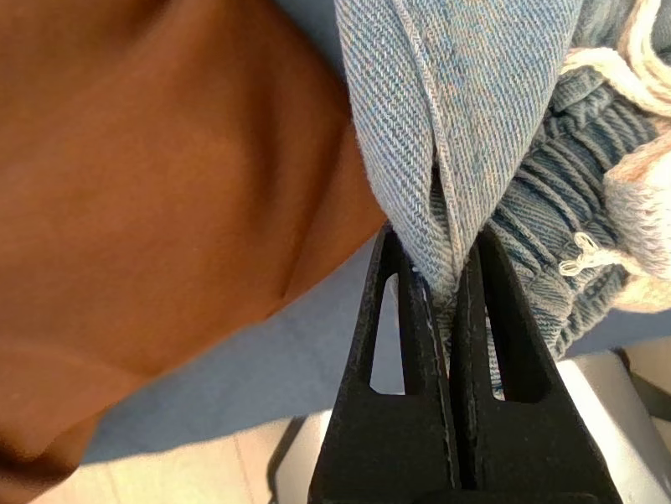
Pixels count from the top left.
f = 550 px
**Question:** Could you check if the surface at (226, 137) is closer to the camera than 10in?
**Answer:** Yep

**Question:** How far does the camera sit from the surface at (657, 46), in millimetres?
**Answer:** 153mm

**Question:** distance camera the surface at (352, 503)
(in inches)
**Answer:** 2.7in

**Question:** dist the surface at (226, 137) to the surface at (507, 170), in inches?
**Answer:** 4.7in

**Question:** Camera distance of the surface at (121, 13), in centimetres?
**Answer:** 20.2cm

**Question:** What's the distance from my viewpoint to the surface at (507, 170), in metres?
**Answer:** 0.112m

